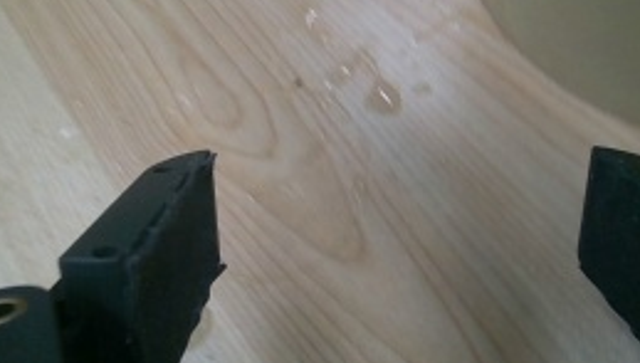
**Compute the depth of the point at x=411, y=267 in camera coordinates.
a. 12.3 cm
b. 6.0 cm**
a

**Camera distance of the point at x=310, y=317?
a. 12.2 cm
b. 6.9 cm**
a

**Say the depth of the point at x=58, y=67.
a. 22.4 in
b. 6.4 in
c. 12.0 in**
b

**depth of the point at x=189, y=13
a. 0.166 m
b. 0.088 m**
a

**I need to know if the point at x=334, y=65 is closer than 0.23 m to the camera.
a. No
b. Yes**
b

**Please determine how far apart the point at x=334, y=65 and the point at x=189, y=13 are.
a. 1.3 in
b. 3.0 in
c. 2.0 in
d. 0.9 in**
c

